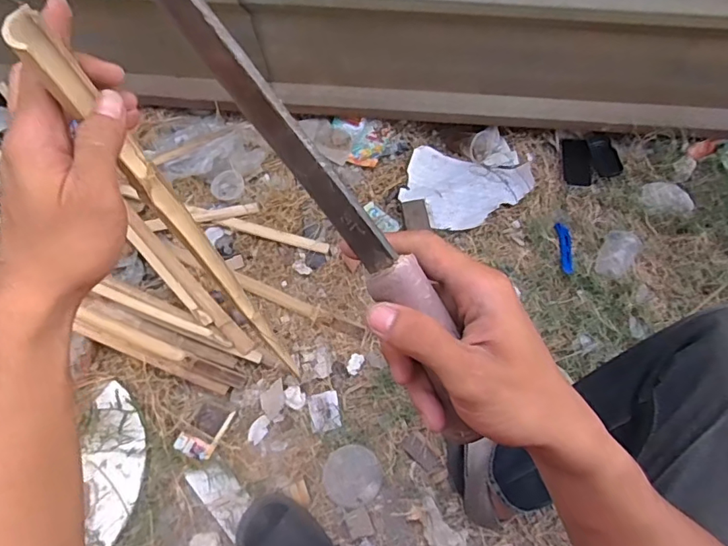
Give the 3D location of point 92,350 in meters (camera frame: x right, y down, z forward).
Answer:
(-0.475, 0.136, 0.935)

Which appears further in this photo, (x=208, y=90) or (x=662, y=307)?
(x=208, y=90)

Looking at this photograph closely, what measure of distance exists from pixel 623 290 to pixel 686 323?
487 millimetres

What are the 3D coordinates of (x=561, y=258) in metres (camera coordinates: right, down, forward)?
(0.391, -0.029, 0.979)

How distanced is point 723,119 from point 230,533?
130.5cm

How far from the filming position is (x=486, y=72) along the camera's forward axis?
1087mm

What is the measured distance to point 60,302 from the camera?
0.951ft

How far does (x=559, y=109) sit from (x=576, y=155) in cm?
10.7

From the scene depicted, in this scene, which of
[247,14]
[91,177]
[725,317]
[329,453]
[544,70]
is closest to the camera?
[91,177]

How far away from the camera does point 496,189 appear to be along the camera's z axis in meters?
1.088

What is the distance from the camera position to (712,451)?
1.374 feet

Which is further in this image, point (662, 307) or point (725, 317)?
point (662, 307)

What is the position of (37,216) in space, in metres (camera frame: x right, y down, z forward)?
(-0.168, -0.029, 0.276)

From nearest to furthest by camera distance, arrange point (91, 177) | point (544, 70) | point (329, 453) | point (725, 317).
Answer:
point (91, 177) → point (725, 317) → point (329, 453) → point (544, 70)

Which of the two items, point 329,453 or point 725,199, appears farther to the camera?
point 725,199

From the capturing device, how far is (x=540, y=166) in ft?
3.685

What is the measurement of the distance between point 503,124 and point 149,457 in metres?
0.968

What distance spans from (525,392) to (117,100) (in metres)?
0.276

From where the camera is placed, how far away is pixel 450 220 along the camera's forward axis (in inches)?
41.58

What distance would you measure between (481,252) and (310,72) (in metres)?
0.527

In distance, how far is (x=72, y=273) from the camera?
28.6 centimetres

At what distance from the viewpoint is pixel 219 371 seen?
0.922 metres

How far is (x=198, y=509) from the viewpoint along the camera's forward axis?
0.851 m
